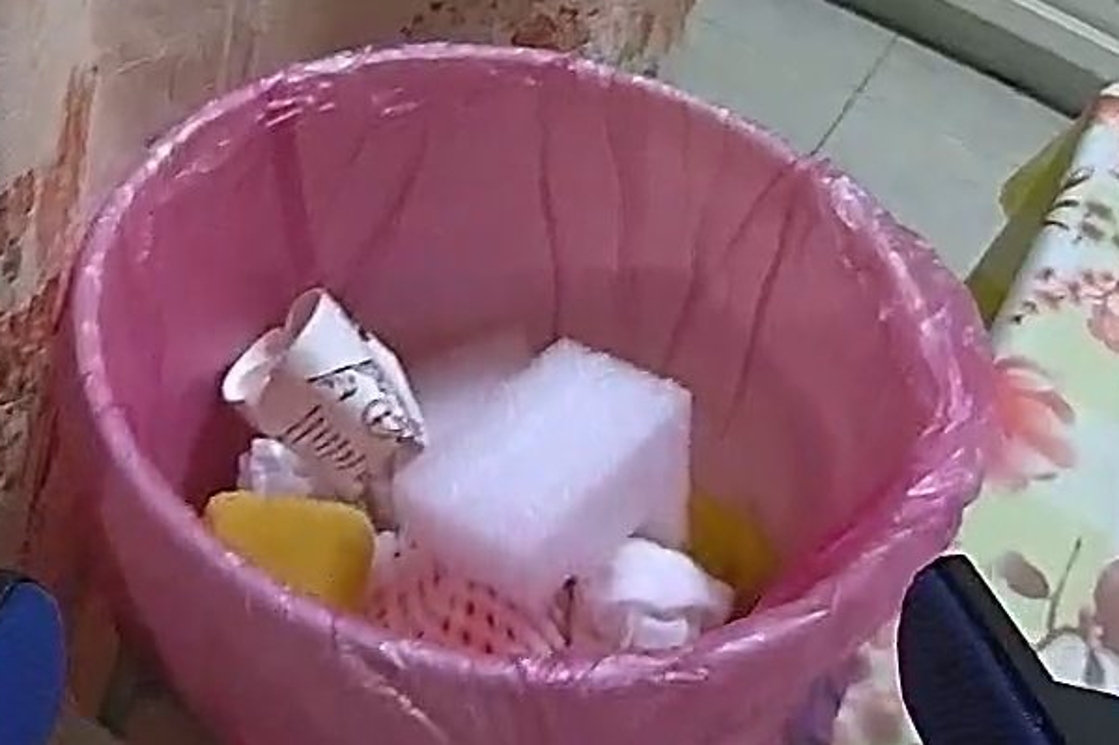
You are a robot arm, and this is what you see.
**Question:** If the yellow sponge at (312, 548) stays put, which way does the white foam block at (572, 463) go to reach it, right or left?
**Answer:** left

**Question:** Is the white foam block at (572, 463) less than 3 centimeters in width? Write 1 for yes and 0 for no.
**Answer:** 0

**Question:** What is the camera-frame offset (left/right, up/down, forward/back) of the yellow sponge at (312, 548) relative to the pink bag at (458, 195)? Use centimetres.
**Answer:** left 4.2 centimeters, then down 11.2 centimeters, then back 7.8 centimeters

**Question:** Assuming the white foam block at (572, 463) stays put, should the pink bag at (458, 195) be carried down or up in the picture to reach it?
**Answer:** down

